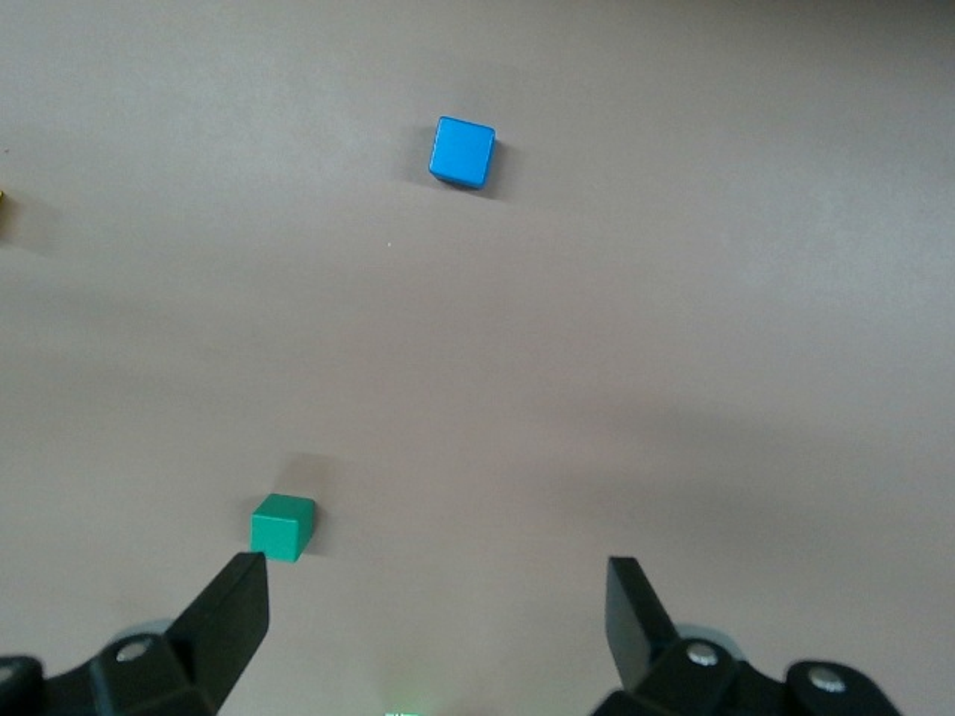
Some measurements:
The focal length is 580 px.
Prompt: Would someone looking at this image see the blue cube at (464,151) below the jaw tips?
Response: No.

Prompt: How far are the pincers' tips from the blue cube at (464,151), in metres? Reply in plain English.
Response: Around 0.422 m to the blue cube at (464,151).

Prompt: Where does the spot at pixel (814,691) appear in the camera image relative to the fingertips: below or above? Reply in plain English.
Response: In the camera image, the spot at pixel (814,691) is below the fingertips.

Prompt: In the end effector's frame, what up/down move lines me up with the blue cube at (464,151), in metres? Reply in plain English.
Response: It's 0.202 m up in the gripper's frame.

